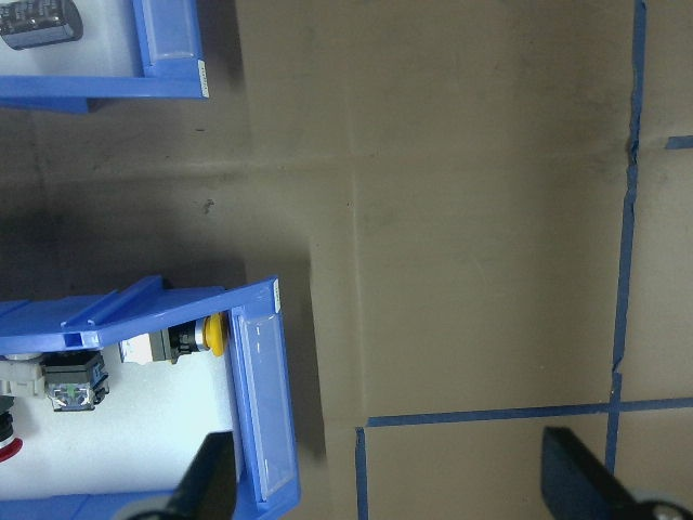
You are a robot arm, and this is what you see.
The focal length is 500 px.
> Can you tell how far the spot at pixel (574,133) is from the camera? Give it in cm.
40.8 cm
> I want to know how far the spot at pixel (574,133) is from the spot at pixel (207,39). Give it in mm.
302 mm
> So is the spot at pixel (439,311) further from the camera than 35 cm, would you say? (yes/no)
Yes
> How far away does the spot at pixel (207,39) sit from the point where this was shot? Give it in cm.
38.8 cm
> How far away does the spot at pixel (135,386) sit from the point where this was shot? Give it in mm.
425 mm
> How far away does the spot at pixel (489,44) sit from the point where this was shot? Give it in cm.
39.2 cm
